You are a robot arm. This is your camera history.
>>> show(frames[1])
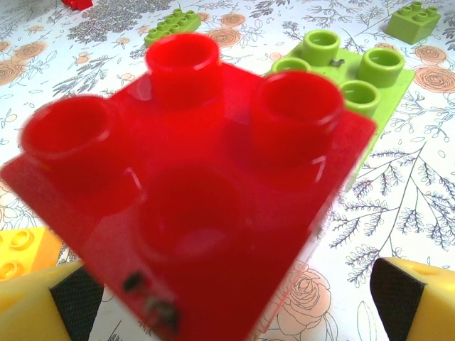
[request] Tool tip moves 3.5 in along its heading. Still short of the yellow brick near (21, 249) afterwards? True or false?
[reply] False.
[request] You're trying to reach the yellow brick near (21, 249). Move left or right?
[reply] Left.
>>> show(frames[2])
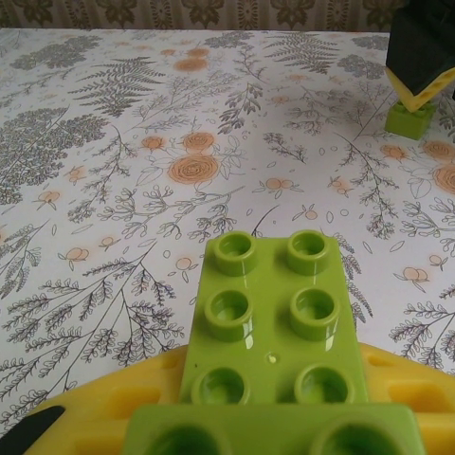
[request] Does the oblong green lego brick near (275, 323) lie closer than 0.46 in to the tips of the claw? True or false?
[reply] False.
